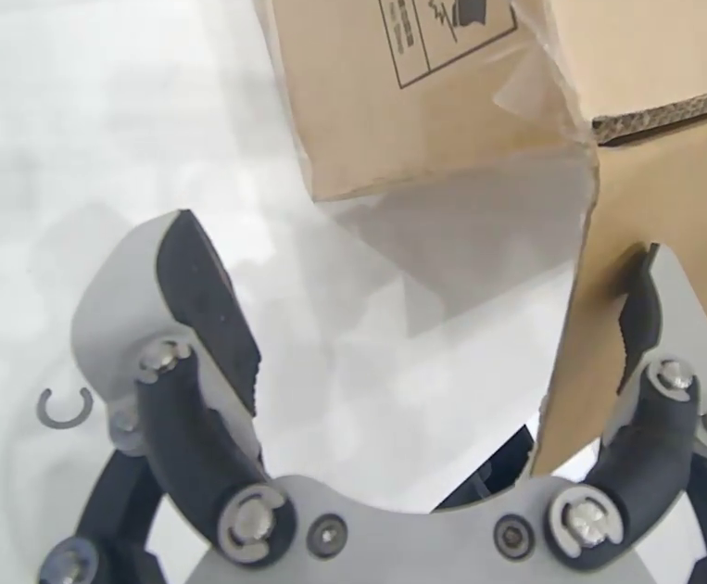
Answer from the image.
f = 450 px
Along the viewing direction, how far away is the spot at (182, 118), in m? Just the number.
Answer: 0.199
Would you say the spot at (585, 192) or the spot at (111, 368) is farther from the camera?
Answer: spot at (585, 192)
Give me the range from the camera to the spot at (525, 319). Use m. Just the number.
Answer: 0.303
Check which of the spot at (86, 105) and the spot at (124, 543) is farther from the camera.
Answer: spot at (86, 105)
